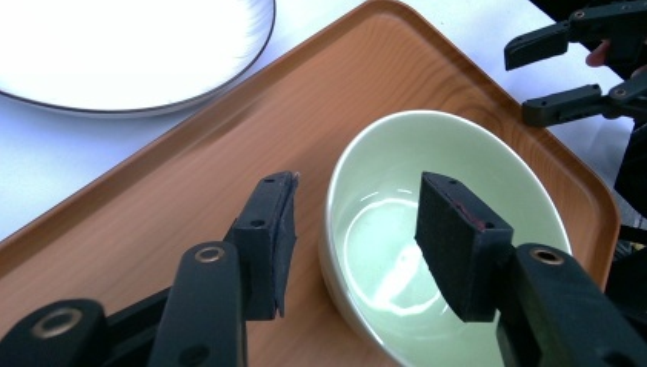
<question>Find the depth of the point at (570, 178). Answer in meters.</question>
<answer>0.274m</answer>
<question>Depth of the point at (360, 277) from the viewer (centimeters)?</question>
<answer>18.6cm</answer>
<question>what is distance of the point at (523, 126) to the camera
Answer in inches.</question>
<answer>10.9in</answer>
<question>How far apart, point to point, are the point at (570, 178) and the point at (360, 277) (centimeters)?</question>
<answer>21.2cm</answer>
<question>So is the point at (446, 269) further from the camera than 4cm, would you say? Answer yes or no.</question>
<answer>yes</answer>
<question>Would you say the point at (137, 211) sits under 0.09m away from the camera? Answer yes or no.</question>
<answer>no</answer>
